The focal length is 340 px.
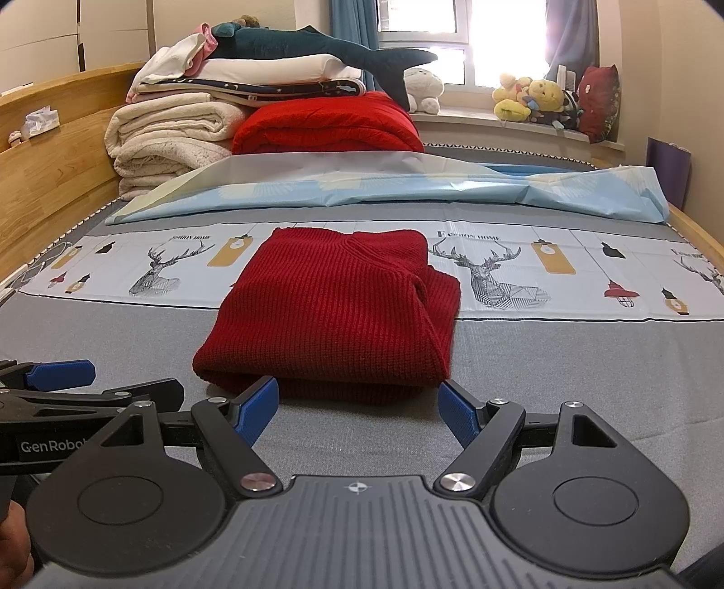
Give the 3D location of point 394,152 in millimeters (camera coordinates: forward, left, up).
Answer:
(879, -99, 420)

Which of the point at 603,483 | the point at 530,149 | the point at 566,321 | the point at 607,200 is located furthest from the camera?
the point at 530,149

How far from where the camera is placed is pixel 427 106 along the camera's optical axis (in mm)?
1263

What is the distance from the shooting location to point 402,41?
67.37 inches

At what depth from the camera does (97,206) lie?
1.012 meters

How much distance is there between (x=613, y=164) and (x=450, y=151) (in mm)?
799

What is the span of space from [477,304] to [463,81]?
209.2 centimetres

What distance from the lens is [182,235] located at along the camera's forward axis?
726mm

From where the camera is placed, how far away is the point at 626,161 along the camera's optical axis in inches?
42.79

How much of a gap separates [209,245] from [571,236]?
30.48 inches

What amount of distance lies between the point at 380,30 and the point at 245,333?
2.272 metres

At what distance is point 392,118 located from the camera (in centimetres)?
86.1

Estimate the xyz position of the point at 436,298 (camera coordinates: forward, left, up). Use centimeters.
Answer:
(42.6, -9.9, 0.6)

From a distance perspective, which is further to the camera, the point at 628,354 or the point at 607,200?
the point at 607,200

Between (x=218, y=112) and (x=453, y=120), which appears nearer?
(x=218, y=112)

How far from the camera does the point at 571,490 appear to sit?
0.048 m

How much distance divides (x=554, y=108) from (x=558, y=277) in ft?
3.902

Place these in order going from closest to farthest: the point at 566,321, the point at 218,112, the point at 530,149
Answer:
the point at 566,321
the point at 218,112
the point at 530,149

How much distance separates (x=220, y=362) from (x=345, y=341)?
0.131 metres

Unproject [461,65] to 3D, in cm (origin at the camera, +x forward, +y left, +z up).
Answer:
(175.8, -67.5, 156.7)

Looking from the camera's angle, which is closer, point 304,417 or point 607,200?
point 304,417

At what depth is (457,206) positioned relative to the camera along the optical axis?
2.469 feet

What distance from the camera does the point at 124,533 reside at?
0.035m
